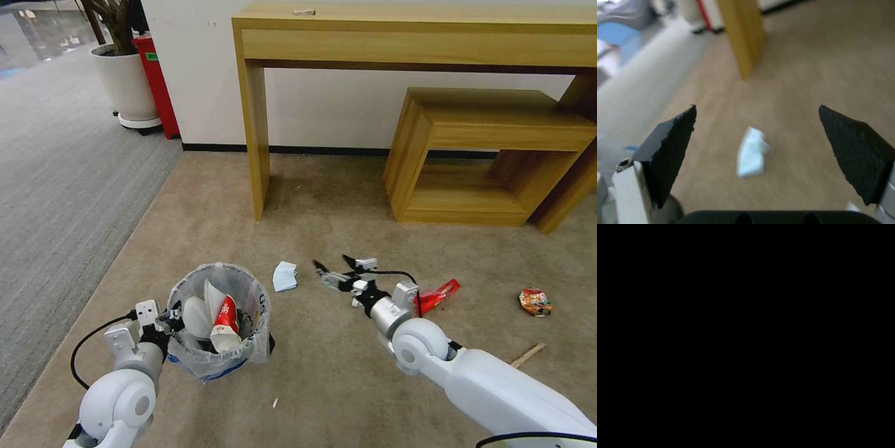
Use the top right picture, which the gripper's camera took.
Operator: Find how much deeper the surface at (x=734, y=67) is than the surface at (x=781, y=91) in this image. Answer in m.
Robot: ~0.272 metres.
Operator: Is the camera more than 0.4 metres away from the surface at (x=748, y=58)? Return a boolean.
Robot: True
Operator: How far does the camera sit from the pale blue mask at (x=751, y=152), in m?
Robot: ~0.453 metres.
